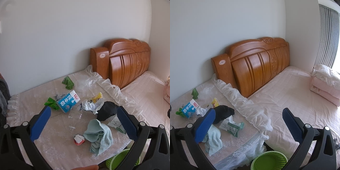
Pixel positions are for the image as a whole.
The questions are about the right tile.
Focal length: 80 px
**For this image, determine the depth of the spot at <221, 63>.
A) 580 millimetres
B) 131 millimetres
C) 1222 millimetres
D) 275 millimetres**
A

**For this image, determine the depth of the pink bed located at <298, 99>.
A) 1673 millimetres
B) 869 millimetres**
B

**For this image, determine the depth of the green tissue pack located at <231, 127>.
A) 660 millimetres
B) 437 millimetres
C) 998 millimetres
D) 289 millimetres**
D

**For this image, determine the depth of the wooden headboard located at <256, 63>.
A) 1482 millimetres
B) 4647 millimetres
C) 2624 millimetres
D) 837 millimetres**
D

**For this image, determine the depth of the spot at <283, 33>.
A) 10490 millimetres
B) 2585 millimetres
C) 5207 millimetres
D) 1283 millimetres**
D

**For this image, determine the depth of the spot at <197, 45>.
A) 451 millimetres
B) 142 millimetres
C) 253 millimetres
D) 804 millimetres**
A

